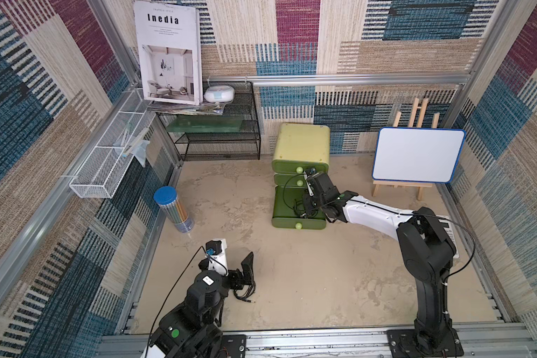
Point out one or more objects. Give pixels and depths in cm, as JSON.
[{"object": "white oval box", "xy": [220, 93], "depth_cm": 87.7}, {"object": "green tray on shelf", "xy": [214, 124], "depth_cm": 100.4}, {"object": "black wire mesh shelf", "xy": [223, 130], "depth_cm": 95.8}, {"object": "white wire basket", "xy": [100, 177], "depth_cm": 71.3}, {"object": "blue framed whiteboard", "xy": [396, 152], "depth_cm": 98.0}, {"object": "pencil cup blue lid", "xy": [166, 197], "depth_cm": 84.9}]
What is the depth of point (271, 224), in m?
0.985
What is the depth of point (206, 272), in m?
0.581
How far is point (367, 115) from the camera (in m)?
1.116
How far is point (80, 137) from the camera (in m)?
0.713
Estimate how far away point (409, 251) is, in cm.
52.9
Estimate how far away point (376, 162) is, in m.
0.999
